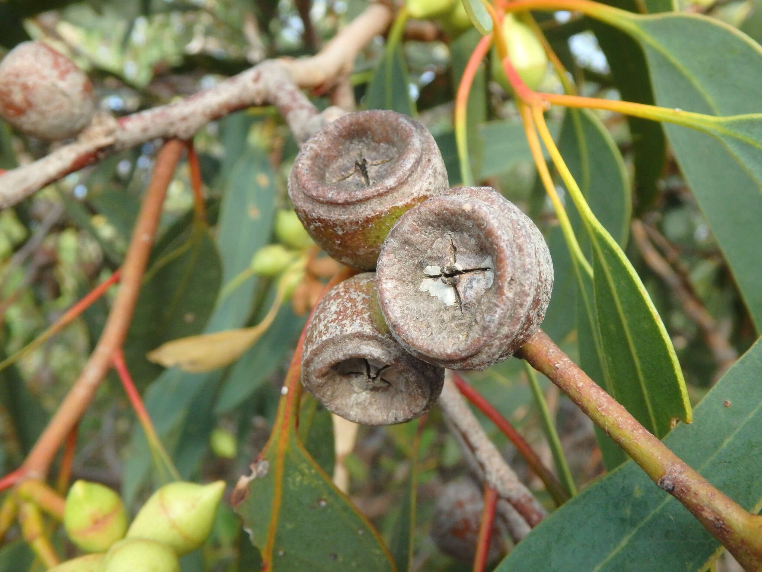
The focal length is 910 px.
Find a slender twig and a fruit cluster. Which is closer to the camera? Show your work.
Slender twig: pixel (114, 320), depth ≈ 11.1 cm
Fruit cluster: pixel (419, 268), depth ≈ 7.4 cm
Compare the depths: 7.4 < 11.1
Answer: fruit cluster
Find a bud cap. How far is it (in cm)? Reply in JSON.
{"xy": [93, 516], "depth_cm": 9.3}
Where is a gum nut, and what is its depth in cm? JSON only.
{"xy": [464, 278], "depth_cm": 7.3}
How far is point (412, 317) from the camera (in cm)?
7.2
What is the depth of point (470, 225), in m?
0.072
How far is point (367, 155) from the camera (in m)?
0.085
